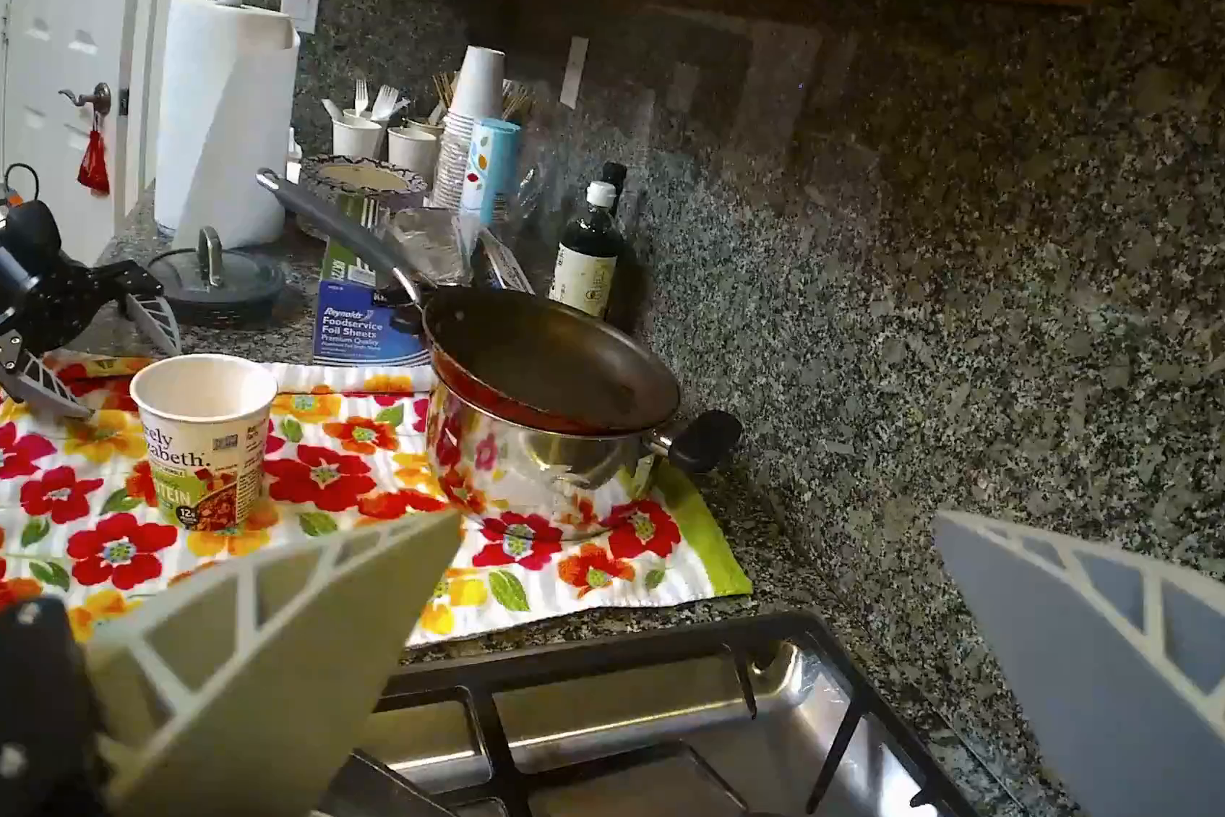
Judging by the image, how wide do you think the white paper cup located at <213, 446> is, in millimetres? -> 73 mm.
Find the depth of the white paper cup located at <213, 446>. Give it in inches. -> 16 in.
